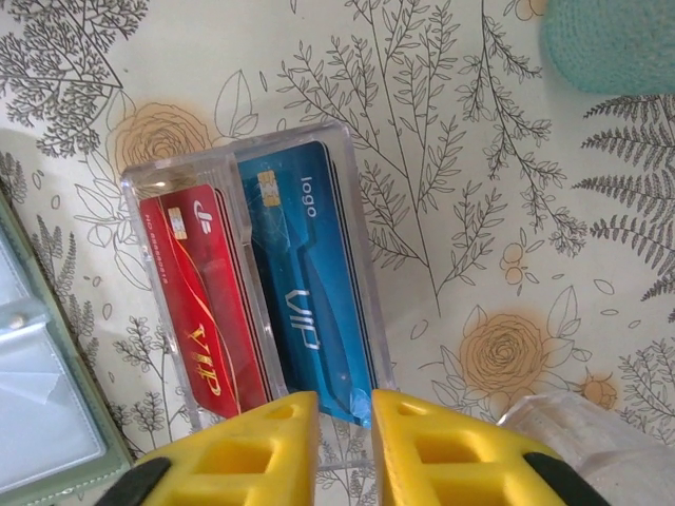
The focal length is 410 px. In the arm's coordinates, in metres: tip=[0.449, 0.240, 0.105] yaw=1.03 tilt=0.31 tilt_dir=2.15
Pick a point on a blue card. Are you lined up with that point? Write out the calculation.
Blue card: pixel (317, 328)
Spot straight below the gripper: (328, 350)
Error right in the picture: about -0.003 m
Error up in the picture: about 0.007 m
Picture right, in the arm's axes = (cos(yaw), sin(yaw)) = (cos(1.03), sin(1.03)) = (0.515, 0.857)
Picture up, in the arm's axes = (-sin(yaw), cos(yaw)) = (-0.857, 0.515)
Move = error right * picture right + error up * picture up = -0.003 * (0.515, 0.857) + 0.007 * (-0.857, 0.515) = (-0.008, 0.001) m
New position = tip + move = (0.449, 0.240) + (-0.008, 0.001) = (0.441, 0.241) m
Length of the move = sqrt((-0.008)^2 + 0.001^2) = 0.008 m
Lined up (within 0.02 m)? 0.008 < 0.02, so yes
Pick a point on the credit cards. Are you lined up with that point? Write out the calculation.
Credit cards: pixel (301, 286)
Spot straight below the gripper: (328, 350)
Error right in the picture: about -0.008 m
Error up in the picture: about 0.020 m
Picture right, in the arm's axes = (cos(yaw), sin(yaw)) = (cos(1.03), sin(1.03)) = (0.515, 0.857)
Picture up, in the arm's axes = (-sin(yaw), cos(yaw)) = (-0.857, 0.515)
Move = error right * picture right + error up * picture up = -0.008 * (0.515, 0.857) + 0.020 * (-0.857, 0.515) = (-0.021, 0.003) m
New position = tip + move = (0.449, 0.240) + (-0.021, 0.003) = (0.428, 0.243) m
Length of the move = sqrt((-0.021)^2 + 0.003^2) = 0.021 m
Lined up (within 0.02 m)? 0.021 >= 0.02, so no
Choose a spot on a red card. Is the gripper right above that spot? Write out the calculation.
Red card: pixel (201, 317)
Spot straight below the gripper: (328, 350)
Error right in the picture: about -0.042 m
Error up in the picture: about 0.006 m
Picture right, in the arm's axes = (cos(yaw), sin(yaw)) = (cos(1.03), sin(1.03)) = (0.515, 0.857)
Picture up, in the arm's axes = (-sin(yaw), cos(yaw)) = (-0.857, 0.515)
Move = error right * picture right + error up * picture up = -0.042 * (0.515, 0.857) + 0.006 * (-0.857, 0.515) = (-0.027, -0.033) m
New position = tip + move = (0.449, 0.240) + (-0.027, -0.033) = (0.422, 0.207) m
Length of the move = sqrt((-0.027)^2 + (-0.033)^2) = 0.043 m
Lined up (within 0.02 m)? 0.043 >= 0.02, so no
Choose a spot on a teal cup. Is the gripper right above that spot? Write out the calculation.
Teal cup: pixel (622, 36)
Spot straight below the gripper: (328, 350)
Error right in the picture: about 0.094 m
Error up in the picture: about 0.095 m
Picture right, in the arm's axes = (cos(yaw), sin(yaw)) = (cos(1.03), sin(1.03)) = (0.515, 0.857)
Picture up, in the arm's axes = (-sin(yaw), cos(yaw)) = (-0.857, 0.515)
Move = error right * picture right + error up * picture up = 0.094 * (0.515, 0.857) + 0.095 * (-0.857, 0.515) = (-0.033, 0.129) m
New position = tip + move = (0.449, 0.240) + (-0.033, 0.129) = (0.416, 0.369) m
Length of the move = sqrt((-0.033)^2 + 0.129^2) = 0.133 m
Lined up (within 0.02 m)? 0.133 >= 0.02, so no
